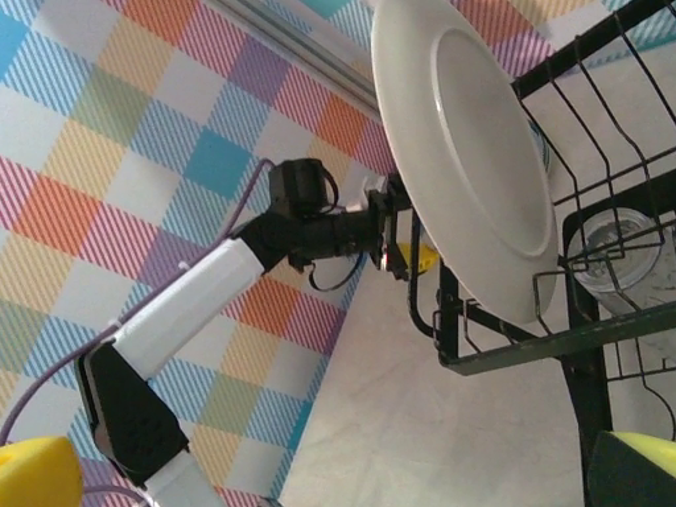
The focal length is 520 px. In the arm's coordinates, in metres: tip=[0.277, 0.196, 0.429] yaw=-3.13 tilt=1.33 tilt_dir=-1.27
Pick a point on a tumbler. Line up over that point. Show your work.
Tumbler: pixel (623, 254)
Spot straight below the gripper: right of the image
Error right in the image: about 0.008 m (as if seen from straight overhead; perspective puts the point's pixel left of the landing spot)
Error up in the image: about 0.184 m
Image right, in the arm's axes = (cos(yaw), sin(yaw)) = (cos(-3.13), sin(-3.13)) = (-1.000, -0.012)
Image up, in the arm's axes = (-sin(yaw), cos(yaw)) = (0.012, -1.000)
Move = error right * image right + error up * image up = 0.008 * (-1.000, -0.012) + 0.184 * (0.012, -1.000) = (-0.006, -0.184) m
Goal = tip + move = (0.277, 0.196) + (-0.006, -0.184) = (0.271, 0.012) m
Length of the move = sqrt((-0.006)^2 + (-0.184)^2) = 0.184 m
Lined up before moving (within 0.02 m)? 0.184 >= 0.02, so no
